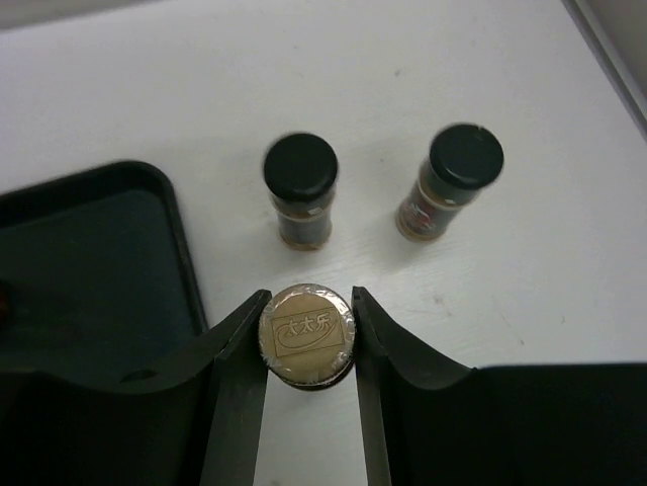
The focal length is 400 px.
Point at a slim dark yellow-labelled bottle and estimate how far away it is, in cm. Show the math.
Pixel: (306, 334)
Endpoints: (306, 284), (306, 389)
Span in the image = 389 − 284 = 105 px
Physical span ≈ 3.0 cm
Depth = focal length × physical span / span in the image = 400 × 3.0 / 105 = 11.4 cm
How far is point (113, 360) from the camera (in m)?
0.278
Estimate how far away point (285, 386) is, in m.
0.277
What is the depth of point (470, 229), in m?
0.315
